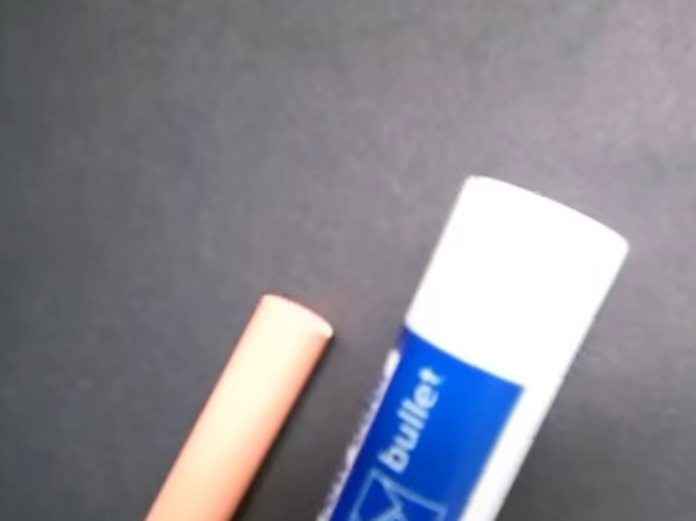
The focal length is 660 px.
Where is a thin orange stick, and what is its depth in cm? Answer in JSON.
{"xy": [196, 497], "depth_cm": 8.4}
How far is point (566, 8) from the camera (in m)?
0.076
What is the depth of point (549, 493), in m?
0.078
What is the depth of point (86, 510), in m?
0.094
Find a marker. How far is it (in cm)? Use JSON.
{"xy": [452, 402], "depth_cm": 6.1}
